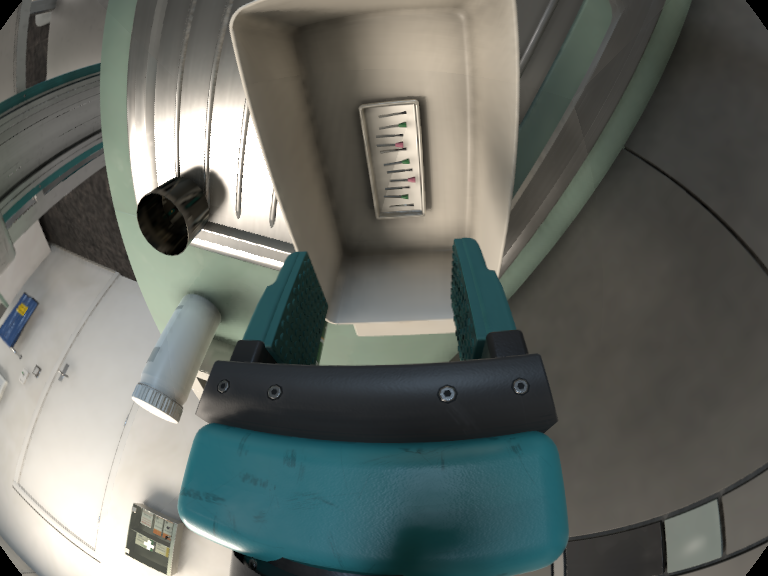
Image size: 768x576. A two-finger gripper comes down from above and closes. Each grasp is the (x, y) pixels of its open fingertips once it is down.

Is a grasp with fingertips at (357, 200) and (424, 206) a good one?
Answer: No

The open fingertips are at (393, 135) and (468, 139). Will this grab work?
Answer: No

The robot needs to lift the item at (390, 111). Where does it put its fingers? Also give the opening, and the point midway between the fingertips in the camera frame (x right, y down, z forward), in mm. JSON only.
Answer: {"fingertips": [[356, 164], [434, 158]], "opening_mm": 72, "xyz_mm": [10, -117, 239]}

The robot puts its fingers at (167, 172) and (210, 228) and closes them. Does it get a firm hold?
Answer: Yes

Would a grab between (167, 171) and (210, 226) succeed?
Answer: Yes

